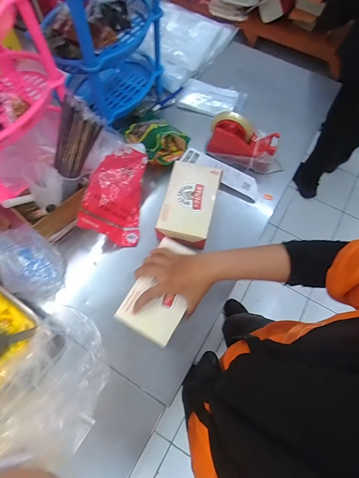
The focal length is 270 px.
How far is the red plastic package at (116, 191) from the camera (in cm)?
59.4
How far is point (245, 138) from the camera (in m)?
0.618
